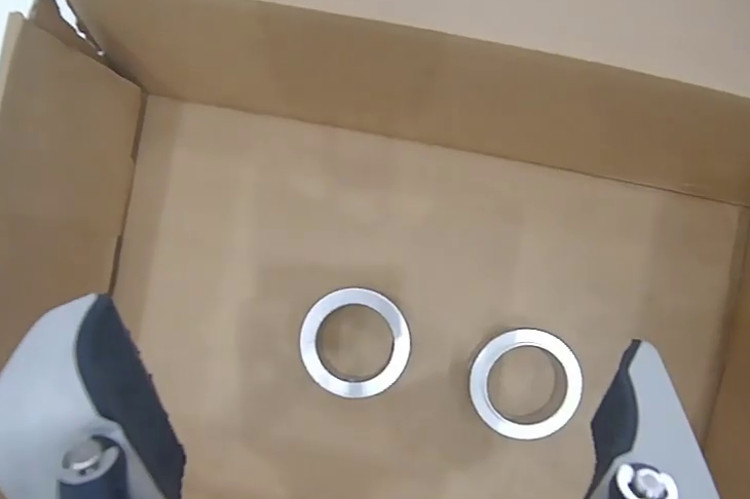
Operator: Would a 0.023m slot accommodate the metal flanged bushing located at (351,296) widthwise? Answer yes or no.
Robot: No
